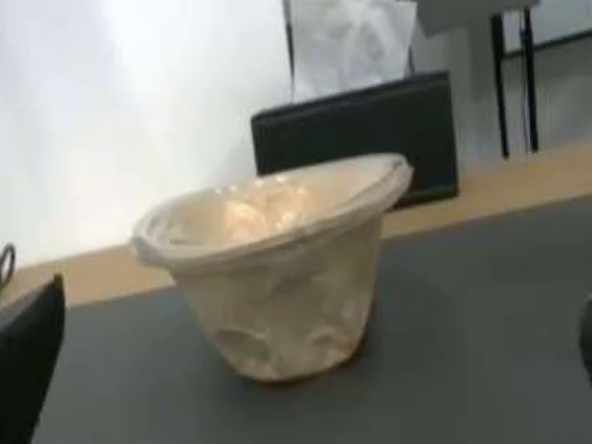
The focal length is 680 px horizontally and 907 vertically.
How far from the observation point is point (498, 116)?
2822 millimetres

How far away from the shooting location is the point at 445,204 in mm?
651

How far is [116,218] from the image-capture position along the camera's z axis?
85.3cm

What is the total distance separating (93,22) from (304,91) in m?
0.289

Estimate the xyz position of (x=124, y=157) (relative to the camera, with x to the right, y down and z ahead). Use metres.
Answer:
(-0.216, -0.059, 0.845)

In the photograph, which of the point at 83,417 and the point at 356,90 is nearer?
the point at 83,417

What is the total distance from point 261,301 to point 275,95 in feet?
1.794

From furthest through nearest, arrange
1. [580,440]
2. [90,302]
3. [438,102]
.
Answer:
[438,102] → [90,302] → [580,440]

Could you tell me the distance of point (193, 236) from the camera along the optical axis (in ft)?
1.369

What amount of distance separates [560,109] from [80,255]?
97.26 inches

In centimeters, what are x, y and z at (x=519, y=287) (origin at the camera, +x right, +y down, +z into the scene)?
(13.3, 3.0, 40.4)

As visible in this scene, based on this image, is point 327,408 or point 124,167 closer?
point 327,408

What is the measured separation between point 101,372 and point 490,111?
2714 mm

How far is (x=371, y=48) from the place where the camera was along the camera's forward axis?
2.308 ft

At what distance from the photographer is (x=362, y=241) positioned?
31.8 centimetres

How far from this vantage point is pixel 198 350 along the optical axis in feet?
1.373

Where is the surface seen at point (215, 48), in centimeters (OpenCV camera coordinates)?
(-9.8, -15.6, 83.1)

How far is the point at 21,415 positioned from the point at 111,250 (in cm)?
74.0

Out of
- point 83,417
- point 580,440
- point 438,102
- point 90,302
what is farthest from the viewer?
point 438,102

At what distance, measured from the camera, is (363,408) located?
0.307 metres

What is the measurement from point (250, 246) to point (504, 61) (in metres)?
2.601

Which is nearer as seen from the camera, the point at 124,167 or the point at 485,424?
the point at 485,424

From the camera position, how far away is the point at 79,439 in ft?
1.098
